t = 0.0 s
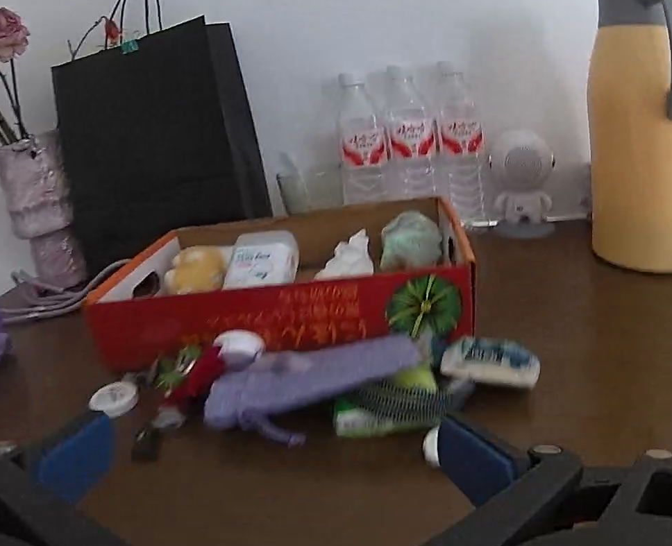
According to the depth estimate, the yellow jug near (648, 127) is 42.1 cm from the camera.
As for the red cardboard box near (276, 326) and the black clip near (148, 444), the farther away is the red cardboard box.
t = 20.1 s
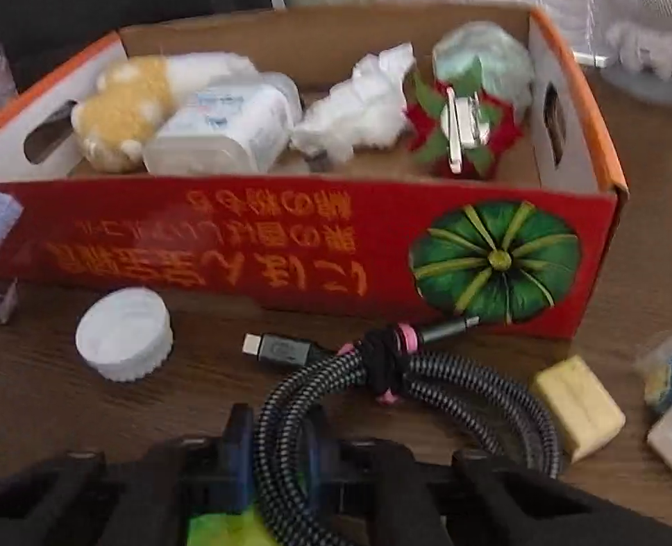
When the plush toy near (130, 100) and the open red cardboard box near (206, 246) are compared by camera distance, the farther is the plush toy.
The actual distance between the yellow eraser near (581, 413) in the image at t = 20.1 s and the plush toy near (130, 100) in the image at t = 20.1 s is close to 30.1 cm.
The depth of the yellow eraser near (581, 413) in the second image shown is 15.5 cm.
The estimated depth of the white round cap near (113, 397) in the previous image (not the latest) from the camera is 37.5 cm.
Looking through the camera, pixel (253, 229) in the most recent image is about 18.4 cm away.
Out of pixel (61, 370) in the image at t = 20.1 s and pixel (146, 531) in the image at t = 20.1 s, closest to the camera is pixel (146, 531) in the image at t = 20.1 s.
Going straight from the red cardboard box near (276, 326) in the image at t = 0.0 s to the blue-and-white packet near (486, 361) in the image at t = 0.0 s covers 16.5 cm.
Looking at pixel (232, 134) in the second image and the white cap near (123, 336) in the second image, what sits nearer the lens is the white cap near (123, 336) in the second image.
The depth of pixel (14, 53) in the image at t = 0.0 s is 53.8 cm.
